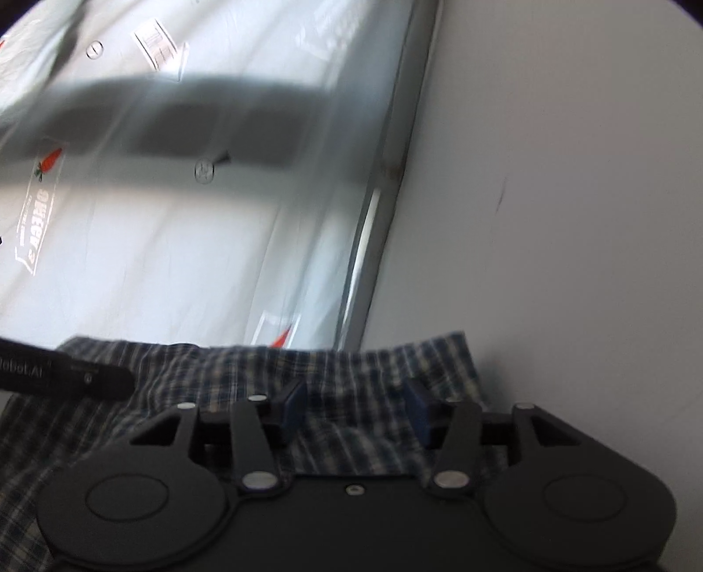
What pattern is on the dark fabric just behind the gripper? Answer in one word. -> Checked
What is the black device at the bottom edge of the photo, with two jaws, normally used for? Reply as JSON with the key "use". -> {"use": "gripping and picking up objects"}
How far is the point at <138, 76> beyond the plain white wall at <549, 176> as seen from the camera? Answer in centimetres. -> 13.8 cm behind.
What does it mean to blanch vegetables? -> Boil briefly, then cool in ice water
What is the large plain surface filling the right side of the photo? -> It is a plain, light-coloured wall.
